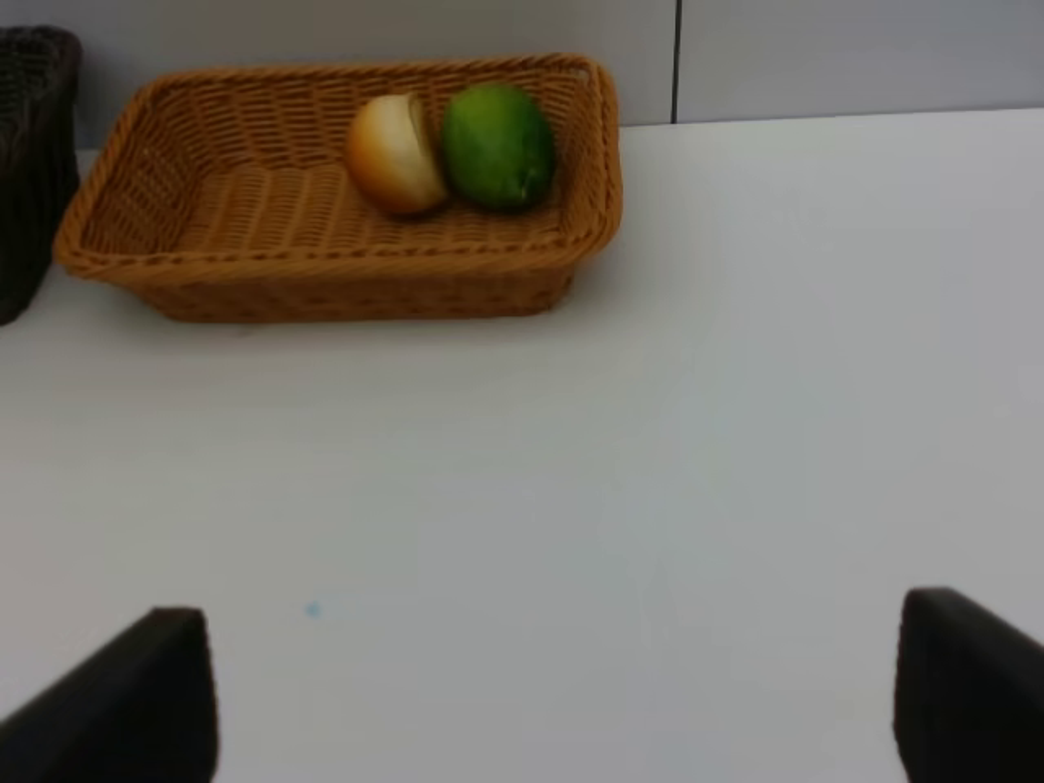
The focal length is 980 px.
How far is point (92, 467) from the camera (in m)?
0.464
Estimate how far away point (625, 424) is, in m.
0.457
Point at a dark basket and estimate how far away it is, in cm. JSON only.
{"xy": [38, 56], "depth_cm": 56.5}
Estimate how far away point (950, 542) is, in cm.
40.0
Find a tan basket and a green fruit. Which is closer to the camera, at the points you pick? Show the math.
Tan basket: pixel (219, 207), depth ≈ 58.5 cm
Green fruit: pixel (498, 139), depth ≈ 52.2 cm
Comparison: 52.2 < 58.5
Closer to the camera: green fruit
